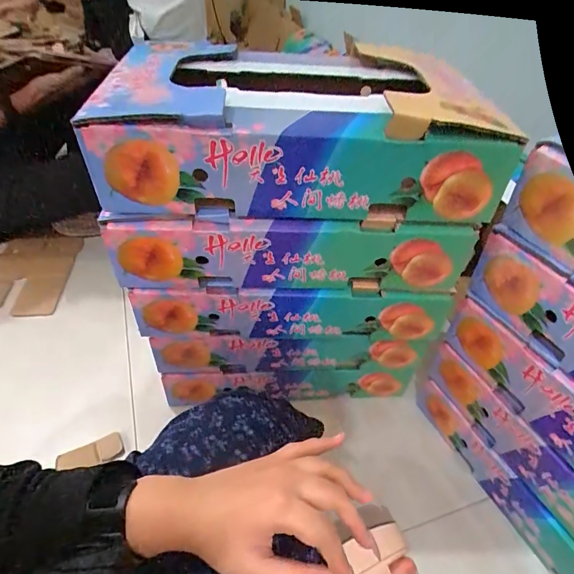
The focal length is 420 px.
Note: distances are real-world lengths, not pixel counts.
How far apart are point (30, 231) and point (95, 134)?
2.394 feet

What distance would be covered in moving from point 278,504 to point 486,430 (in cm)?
39.7

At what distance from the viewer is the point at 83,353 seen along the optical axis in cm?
76.5

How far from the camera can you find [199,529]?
0.30 metres

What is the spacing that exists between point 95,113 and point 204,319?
0.27 metres

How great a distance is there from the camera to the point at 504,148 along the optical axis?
0.39 m

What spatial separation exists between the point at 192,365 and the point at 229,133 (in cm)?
36.4

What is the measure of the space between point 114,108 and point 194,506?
0.32m

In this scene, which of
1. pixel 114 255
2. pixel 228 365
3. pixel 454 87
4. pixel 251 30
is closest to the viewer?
pixel 114 255

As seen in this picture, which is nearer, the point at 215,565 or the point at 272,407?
the point at 215,565

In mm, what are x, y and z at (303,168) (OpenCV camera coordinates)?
(16, -109, 387)

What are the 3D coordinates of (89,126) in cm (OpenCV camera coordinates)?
(-16.8, -13.7, 35.8)

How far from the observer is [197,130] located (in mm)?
354

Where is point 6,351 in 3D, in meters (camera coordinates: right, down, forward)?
(-0.500, 0.115, 0.750)

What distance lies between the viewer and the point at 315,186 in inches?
15.88

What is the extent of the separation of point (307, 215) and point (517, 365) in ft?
0.97

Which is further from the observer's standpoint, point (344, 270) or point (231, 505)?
point (344, 270)

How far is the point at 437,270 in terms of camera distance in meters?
0.48

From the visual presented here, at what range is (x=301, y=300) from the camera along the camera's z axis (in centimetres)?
50.8

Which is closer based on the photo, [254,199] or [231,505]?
[231,505]

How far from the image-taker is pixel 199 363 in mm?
614

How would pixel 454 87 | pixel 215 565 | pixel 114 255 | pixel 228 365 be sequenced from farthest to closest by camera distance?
pixel 228 365 → pixel 454 87 → pixel 114 255 → pixel 215 565

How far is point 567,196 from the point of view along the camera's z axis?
38.7 centimetres
